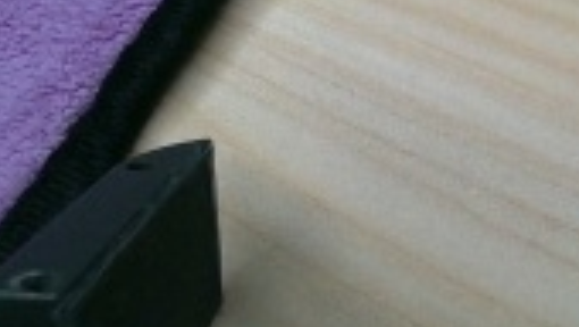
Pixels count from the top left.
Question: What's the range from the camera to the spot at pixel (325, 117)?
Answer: 0.117 m.

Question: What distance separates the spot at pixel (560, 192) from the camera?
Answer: 0.105 m.

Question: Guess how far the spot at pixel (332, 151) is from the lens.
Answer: 0.114 m.

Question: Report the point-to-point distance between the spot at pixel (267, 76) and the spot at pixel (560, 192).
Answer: 0.050 m.

